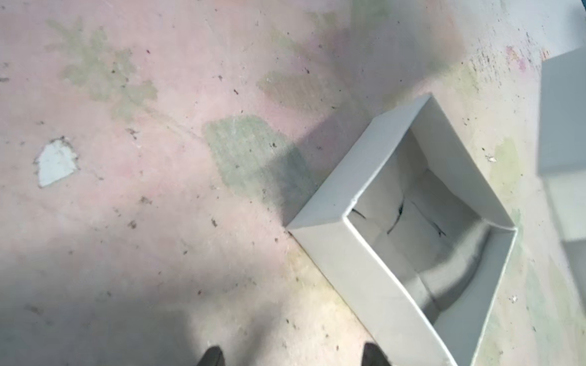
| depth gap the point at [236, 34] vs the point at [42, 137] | 36 millimetres. |
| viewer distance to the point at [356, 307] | 129 millimetres. |
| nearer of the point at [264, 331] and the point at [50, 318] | The point at [50, 318]. |
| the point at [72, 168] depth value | 93 millimetres. |
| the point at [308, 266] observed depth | 127 millimetres. |
